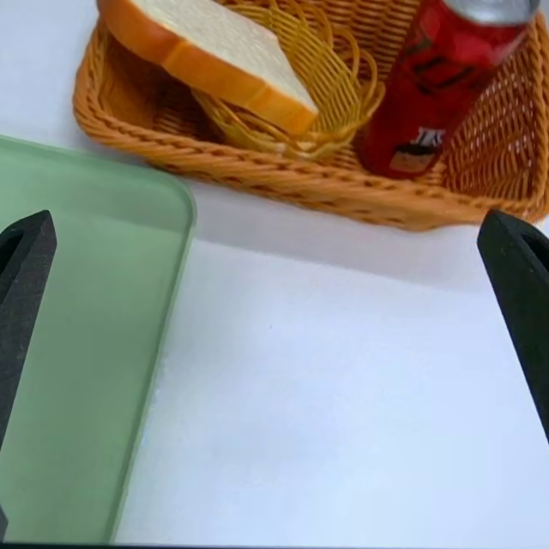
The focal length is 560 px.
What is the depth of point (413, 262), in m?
0.399
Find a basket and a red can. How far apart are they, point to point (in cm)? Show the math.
Basket: at (138, 110), depth ≈ 39.5 cm
Red can: at (477, 9), depth ≈ 28.1 cm
Gap across the image ≈ 18.9 cm
Depth gap = 39.5 − 28.1 = 11.4 cm
Straight-line distance = √(gap across the image² + depth gap²) = √(18.9² + 11.4²) = 22.1 cm
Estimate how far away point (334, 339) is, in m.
0.370
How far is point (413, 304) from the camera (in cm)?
38.5
